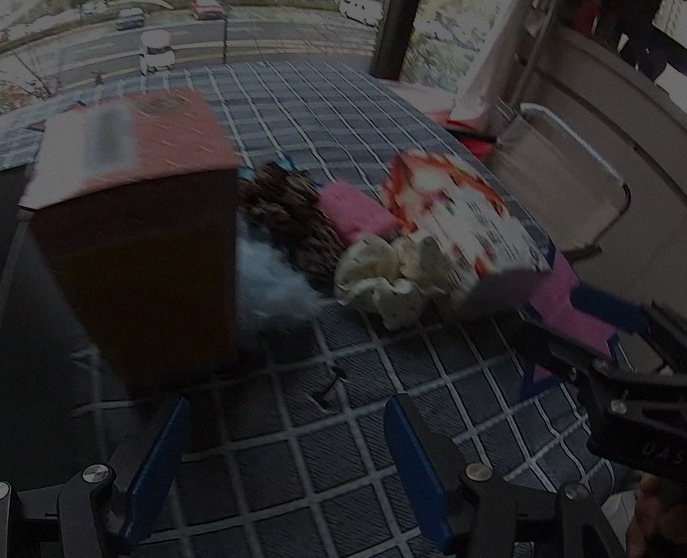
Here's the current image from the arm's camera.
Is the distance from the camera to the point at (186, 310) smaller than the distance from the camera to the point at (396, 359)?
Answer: yes
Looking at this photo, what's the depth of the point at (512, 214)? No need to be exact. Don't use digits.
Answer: thirty centimetres
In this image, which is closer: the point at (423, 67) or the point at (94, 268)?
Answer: the point at (94, 268)
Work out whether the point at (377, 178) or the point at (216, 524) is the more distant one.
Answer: the point at (377, 178)
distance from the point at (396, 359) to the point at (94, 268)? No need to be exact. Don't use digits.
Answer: twenty centimetres
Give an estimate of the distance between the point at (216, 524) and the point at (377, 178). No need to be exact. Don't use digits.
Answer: thirty-five centimetres
